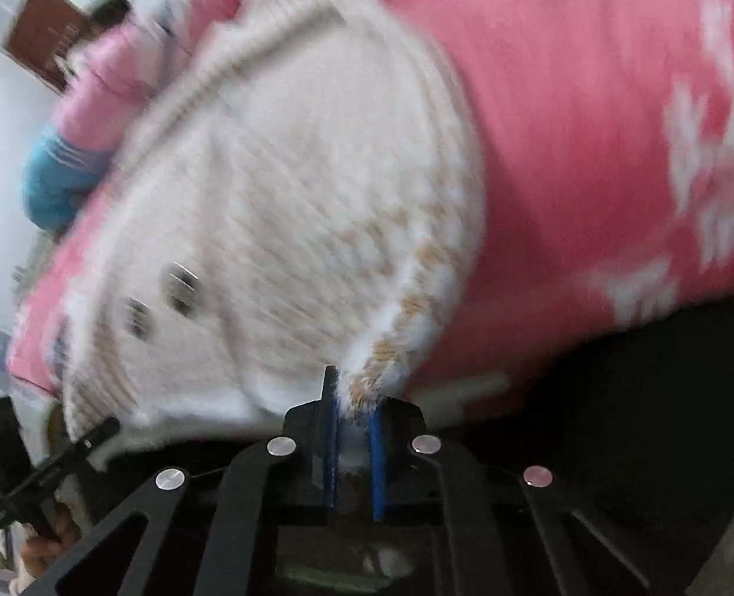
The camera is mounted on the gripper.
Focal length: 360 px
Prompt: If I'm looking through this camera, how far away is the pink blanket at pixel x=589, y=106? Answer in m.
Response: 0.10

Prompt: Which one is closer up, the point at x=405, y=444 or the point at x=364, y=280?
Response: point at x=405, y=444

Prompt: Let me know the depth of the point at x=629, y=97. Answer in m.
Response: 0.09

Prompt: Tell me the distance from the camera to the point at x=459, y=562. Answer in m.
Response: 0.05

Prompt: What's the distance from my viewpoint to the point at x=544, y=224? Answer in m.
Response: 0.12

